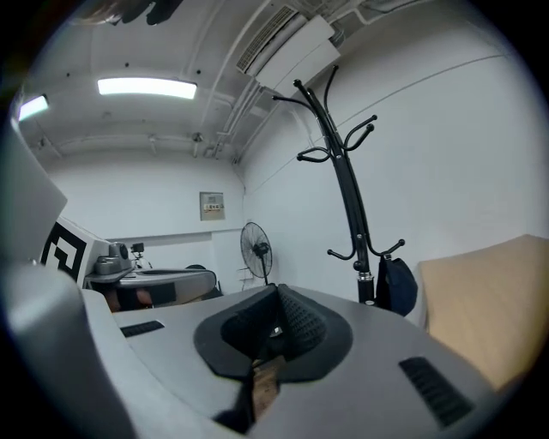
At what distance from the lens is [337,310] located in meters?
0.062

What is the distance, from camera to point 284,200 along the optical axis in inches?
75.31

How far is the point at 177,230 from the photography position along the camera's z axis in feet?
6.321

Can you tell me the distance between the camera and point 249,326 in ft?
0.218

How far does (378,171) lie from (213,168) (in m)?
2.847

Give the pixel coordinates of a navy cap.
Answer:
[398, 288]

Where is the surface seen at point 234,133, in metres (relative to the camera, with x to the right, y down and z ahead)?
(-0.805, -1.640, 2.166)

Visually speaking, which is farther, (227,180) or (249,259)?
(227,180)

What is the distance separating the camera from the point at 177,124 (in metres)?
1.632

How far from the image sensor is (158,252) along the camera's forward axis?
1695 mm

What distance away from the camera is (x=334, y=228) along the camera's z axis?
134.4 cm

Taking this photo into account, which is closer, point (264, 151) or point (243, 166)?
point (264, 151)

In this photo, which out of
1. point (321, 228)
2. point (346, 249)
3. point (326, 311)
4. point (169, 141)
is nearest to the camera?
point (326, 311)

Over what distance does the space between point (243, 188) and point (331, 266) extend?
7.868 feet

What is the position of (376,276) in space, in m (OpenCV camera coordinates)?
(0.922, 0.532, 0.989)

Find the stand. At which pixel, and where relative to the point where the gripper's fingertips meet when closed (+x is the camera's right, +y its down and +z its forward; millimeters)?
[345,193], offset (226, -137, 281)

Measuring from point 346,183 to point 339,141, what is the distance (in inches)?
5.89

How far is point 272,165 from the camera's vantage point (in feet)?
6.896

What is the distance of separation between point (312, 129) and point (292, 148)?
1.287ft
